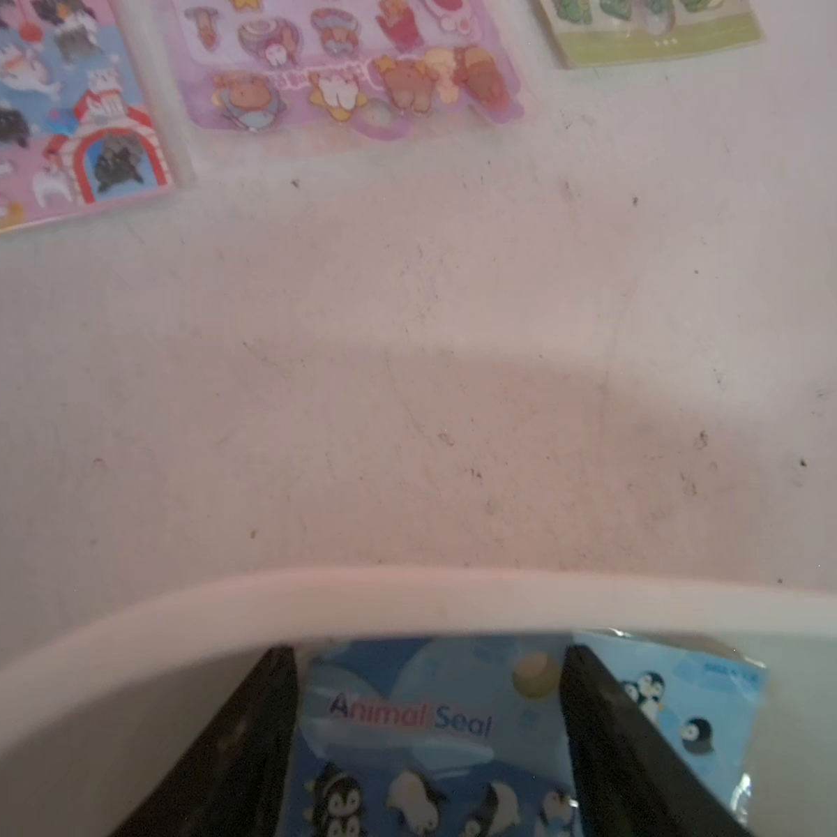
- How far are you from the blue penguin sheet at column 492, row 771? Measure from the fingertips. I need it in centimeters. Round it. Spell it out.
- Two centimetres
